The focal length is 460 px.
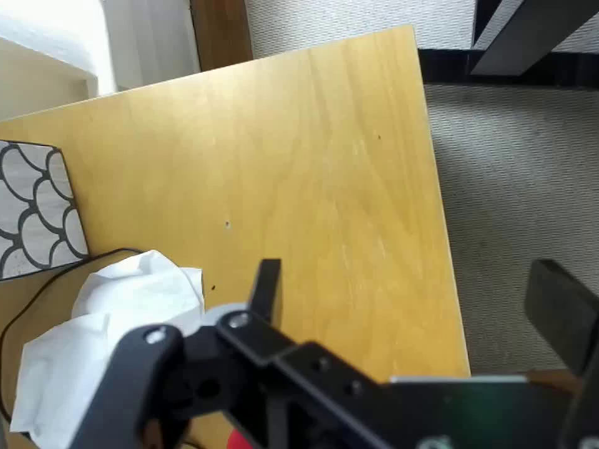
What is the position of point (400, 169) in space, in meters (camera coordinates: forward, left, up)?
(0.392, -0.087, 0.047)

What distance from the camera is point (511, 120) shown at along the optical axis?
105.9 centimetres

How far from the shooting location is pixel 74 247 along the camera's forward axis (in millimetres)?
440

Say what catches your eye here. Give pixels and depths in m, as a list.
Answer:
- carpet [506,188]: 1.078 m

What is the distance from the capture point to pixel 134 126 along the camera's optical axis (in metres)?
0.439

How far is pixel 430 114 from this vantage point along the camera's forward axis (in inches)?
43.11

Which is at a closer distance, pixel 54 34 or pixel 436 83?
pixel 54 34

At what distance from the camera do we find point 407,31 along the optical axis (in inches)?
15.01

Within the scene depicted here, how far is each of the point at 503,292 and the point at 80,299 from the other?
0.974 m

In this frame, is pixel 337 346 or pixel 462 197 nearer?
pixel 337 346

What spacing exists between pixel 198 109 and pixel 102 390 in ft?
1.195

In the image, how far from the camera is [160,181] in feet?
1.439

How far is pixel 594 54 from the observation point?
3.153ft

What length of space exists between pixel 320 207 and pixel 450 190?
0.780 metres

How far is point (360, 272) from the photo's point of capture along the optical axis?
40.8 cm

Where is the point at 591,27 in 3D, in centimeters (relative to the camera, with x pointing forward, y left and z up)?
(100.5, -65.5, 44.1)

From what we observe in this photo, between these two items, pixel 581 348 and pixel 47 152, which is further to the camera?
pixel 47 152

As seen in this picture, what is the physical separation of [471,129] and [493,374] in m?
0.611
